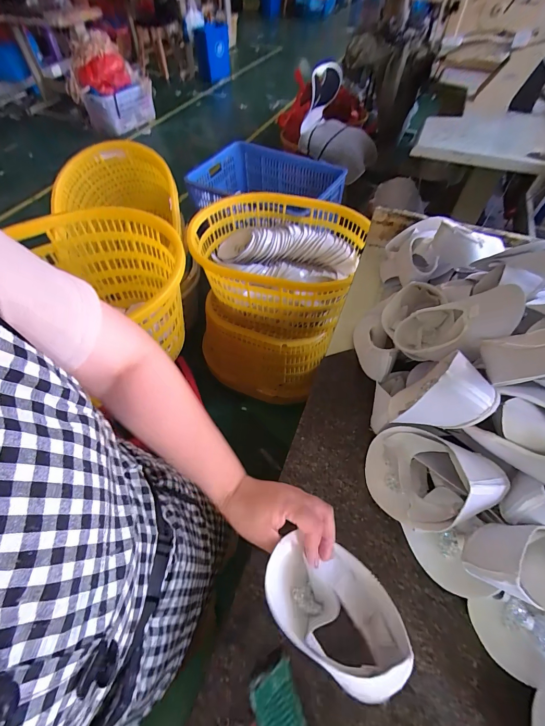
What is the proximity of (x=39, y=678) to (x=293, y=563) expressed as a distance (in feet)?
0.77

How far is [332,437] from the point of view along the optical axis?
0.50 m

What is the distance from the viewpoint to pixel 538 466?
0.32 meters

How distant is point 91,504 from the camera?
185 mm

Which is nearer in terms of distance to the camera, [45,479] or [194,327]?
[45,479]

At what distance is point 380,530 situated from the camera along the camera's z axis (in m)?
0.42

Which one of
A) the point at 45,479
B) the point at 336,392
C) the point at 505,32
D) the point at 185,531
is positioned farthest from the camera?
the point at 505,32

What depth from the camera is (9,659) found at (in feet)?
0.45

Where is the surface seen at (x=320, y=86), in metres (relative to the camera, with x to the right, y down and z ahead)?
(0.242, -1.404, 1.597)

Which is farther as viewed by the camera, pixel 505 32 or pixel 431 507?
pixel 505 32

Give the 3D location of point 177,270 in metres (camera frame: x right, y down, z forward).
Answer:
(-0.208, -0.203, 0.687)

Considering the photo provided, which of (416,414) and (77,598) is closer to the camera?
(77,598)

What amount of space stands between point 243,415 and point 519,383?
1146 millimetres

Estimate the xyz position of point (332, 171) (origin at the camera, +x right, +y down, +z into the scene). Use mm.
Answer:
(256, -815, 1338)

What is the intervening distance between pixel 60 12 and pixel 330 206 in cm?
211.5

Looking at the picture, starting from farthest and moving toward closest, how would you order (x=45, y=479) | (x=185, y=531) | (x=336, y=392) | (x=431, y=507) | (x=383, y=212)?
(x=383, y=212), (x=336, y=392), (x=431, y=507), (x=185, y=531), (x=45, y=479)

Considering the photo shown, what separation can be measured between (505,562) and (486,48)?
1.79 meters

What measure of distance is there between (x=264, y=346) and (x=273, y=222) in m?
0.48

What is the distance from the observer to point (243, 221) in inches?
47.82

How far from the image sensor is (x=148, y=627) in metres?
0.28

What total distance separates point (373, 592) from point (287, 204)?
1153mm

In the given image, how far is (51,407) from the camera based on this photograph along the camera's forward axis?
186mm

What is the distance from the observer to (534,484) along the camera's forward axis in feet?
1.07
